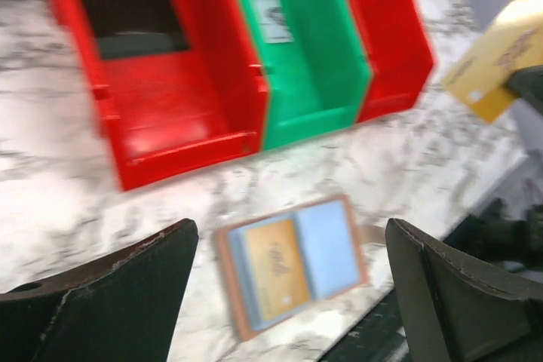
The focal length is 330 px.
Which is closer to the camera if you compare the gold VIP card @ [537, 28] and the gold-toned credit card @ [271, 239]?
The gold VIP card is closer to the camera.

Please give distance of the gold-toned credit card @ [271, 239] from the gold VIP card @ [537, 28]. I need it in cm.
26.9 centimeters

What length does the gold-toned credit card @ [271, 239] have in cm?
Approximately 8.6 centimeters.

